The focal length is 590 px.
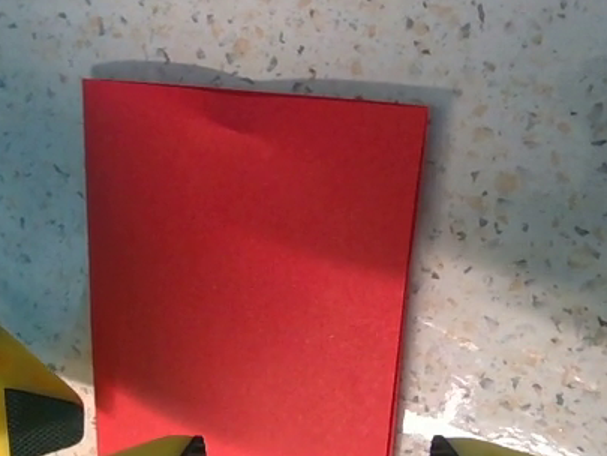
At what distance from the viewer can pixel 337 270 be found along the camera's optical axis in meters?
0.134

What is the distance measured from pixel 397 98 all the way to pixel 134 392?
115 mm

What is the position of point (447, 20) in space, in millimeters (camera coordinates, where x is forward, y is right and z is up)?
(113, 28, 40)

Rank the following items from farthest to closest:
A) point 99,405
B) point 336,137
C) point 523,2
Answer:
point 99,405 → point 336,137 → point 523,2

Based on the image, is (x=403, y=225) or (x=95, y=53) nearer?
(x=403, y=225)

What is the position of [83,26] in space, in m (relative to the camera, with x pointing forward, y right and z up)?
(0.157, -0.058, 0.053)

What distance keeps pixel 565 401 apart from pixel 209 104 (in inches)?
4.03

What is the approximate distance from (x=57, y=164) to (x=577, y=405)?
0.149m

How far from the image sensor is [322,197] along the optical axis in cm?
13.2

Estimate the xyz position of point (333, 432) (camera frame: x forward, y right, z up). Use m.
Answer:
(0.142, 0.007, -0.050)

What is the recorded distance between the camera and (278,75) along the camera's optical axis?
13.3 cm

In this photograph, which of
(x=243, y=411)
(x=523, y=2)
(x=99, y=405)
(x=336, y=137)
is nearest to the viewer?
(x=523, y=2)

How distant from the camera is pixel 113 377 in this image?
17.6cm

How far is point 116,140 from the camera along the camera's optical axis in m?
0.158

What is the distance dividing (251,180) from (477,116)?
54mm

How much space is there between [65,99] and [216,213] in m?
0.058

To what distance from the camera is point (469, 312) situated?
12.2cm

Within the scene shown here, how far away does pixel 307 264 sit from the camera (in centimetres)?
13.7

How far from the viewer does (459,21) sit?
0.112 metres

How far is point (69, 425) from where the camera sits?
0.536 feet

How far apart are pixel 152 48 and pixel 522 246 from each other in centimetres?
10.0

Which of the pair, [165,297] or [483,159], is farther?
[165,297]

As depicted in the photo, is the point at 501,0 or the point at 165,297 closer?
the point at 501,0
